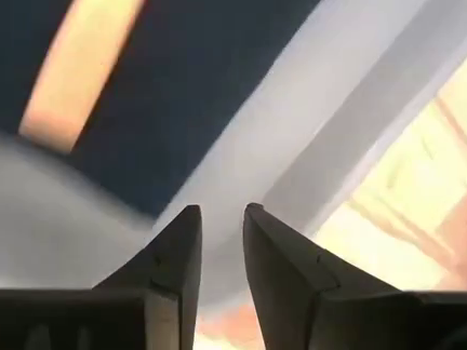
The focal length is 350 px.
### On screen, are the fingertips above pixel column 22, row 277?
Yes

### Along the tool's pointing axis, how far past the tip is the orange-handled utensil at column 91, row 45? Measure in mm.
Around 18 mm

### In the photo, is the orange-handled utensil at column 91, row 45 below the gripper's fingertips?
No

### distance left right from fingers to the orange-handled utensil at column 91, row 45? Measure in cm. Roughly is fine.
Left 4 cm

